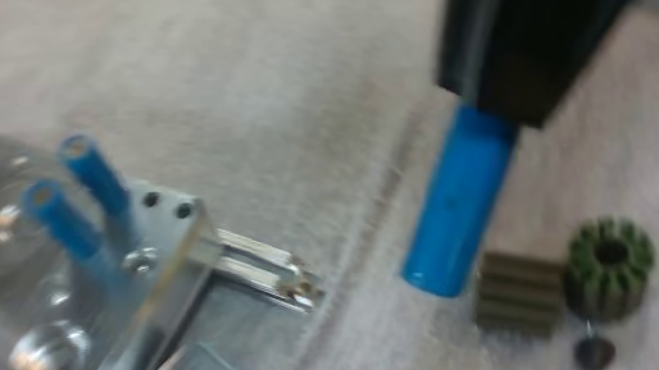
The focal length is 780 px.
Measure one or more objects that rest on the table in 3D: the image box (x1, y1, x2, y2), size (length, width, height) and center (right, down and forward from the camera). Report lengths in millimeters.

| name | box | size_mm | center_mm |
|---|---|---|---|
| green gear | [564, 218, 655, 321] | [43, 38, 38] | [140, 46, 394] |
| ridged brown block | [474, 252, 564, 338] | [42, 36, 36] | [98, 59, 397] |

